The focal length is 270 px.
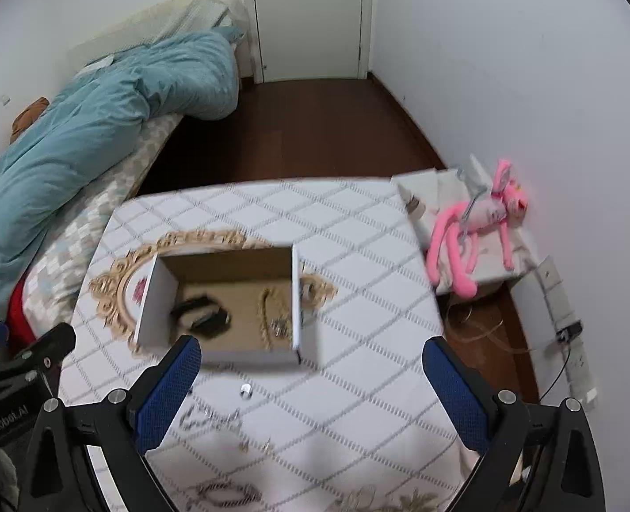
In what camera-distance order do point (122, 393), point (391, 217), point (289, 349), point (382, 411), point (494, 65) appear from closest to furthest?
point (122, 393)
point (289, 349)
point (382, 411)
point (391, 217)
point (494, 65)

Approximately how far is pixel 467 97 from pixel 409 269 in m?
0.88

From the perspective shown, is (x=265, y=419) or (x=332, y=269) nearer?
(x=265, y=419)

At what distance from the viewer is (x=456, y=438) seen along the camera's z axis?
232 mm

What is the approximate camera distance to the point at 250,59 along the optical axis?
5.697 feet

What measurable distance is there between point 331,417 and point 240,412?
10.2 centimetres

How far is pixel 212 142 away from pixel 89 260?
3.882 ft

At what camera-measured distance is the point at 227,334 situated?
31.4 cm

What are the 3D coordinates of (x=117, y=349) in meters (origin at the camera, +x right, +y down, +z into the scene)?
(-0.280, 0.132, 0.293)

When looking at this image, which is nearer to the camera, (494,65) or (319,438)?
(319,438)

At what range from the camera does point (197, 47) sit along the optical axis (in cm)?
97.3

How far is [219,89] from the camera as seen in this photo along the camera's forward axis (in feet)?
3.09

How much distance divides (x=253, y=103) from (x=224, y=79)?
67.0 centimetres

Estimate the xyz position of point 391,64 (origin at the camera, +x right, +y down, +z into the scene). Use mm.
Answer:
(529, -1306, 1458)

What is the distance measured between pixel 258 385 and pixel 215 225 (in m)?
0.26

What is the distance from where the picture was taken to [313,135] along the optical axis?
54.44 inches

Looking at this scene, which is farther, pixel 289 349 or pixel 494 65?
pixel 494 65

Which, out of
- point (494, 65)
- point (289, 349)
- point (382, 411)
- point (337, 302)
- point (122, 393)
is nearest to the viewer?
point (122, 393)

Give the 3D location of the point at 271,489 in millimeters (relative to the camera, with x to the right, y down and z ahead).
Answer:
(-46, 252, 209)

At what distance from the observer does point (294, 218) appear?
42.3 cm

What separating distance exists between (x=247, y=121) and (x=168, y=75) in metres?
0.94

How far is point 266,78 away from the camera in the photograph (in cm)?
191.0

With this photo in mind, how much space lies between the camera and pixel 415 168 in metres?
1.23
